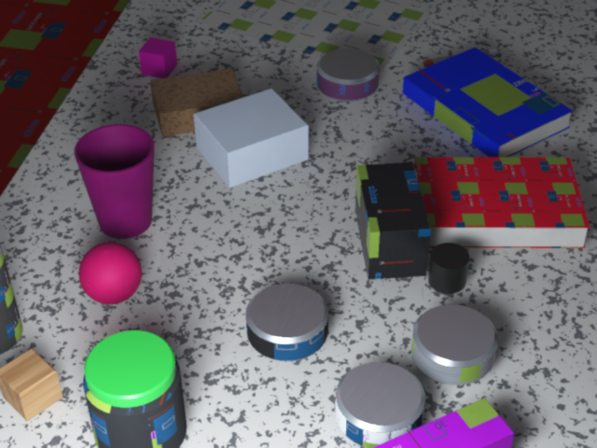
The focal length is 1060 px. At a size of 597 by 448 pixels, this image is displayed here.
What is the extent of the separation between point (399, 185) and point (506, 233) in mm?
133

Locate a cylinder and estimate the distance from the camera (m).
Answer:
(449,268), 1.125 m

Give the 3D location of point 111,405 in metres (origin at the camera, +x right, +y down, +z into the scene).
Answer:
(-0.163, 0.158, 0.924)

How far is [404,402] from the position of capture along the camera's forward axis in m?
0.994

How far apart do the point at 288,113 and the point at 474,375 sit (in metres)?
0.433

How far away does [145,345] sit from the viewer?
3.145 feet

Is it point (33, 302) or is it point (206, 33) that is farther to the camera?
point (206, 33)

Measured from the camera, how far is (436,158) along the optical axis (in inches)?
50.26

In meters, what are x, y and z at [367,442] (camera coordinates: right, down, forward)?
(0.064, 0.204, 0.988)

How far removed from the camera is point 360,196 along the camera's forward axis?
3.899ft

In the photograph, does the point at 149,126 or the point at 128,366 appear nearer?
the point at 128,366

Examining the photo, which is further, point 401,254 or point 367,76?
point 367,76

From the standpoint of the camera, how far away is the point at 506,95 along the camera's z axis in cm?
138.2

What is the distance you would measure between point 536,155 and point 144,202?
0.497 m

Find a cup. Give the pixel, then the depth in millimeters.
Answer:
[121,189], 1158 millimeters

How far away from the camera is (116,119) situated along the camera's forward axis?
4.576 ft

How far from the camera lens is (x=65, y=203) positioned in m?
1.266

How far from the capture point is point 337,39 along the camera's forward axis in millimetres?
1537

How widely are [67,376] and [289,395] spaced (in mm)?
225
